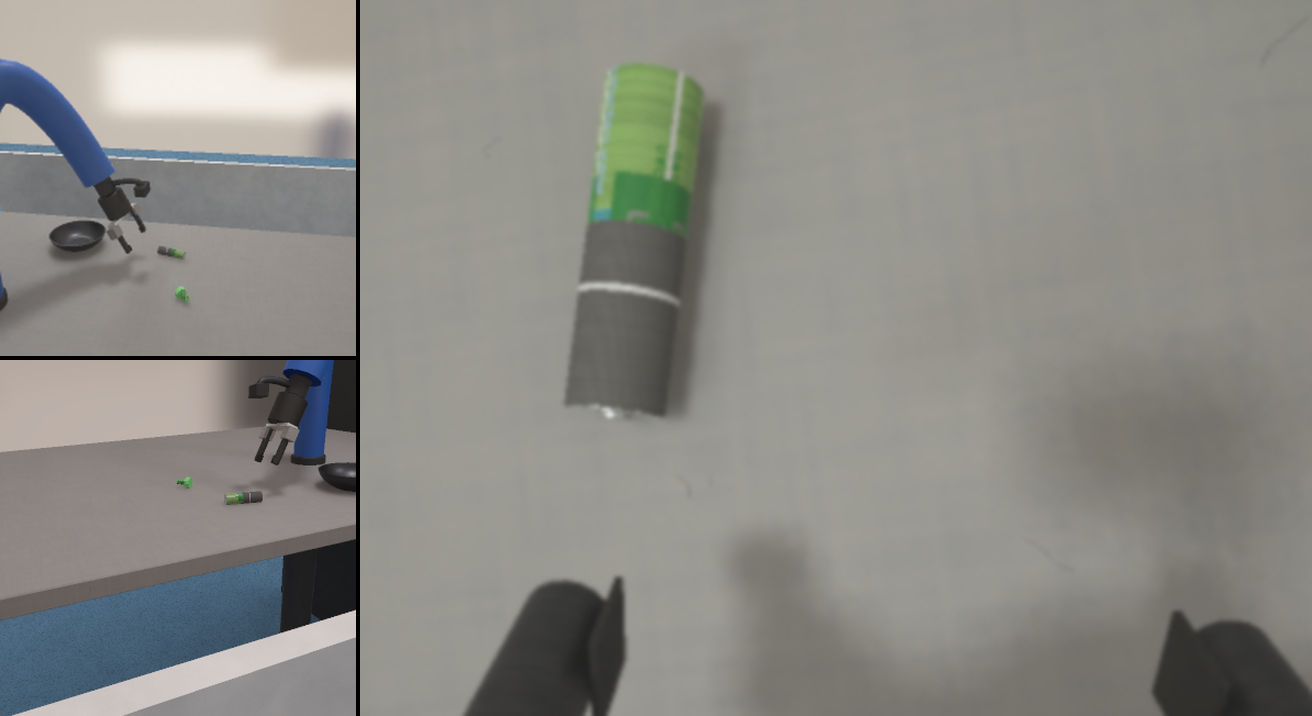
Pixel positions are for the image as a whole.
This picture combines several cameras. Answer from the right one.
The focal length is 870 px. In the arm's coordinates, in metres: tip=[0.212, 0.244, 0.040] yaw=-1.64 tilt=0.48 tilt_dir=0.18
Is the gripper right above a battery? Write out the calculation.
Battery: at (635, 243)
Spot straight below the gripper: (895, 588)
Offset right in the image ≈ -0.054 m
Offset up in the image ≈ 0.066 m
Image right, in the arm's axes = (cos(yaw), sin(yaw)) = (cos(-1.64), sin(-1.64)) = (-0.069, -0.998)
Image up, in the arm's axes = (-sin(yaw), cos(yaw)) = (0.998, -0.069)
Move = offset right * image right + offset up * image up = -0.054 * (-0.069, -0.998) + 0.066 * (0.998, -0.069) = (0.070, 0.049) m
New position = tip + move = (0.212, 0.244) + (0.070, 0.049) = (0.282, 0.293) m
Distance to move = sqrt(0.070^2 + 0.049^2) = 0.085 m
Lined up (within 0.02 m)? 0.085 >= 0.02, so no
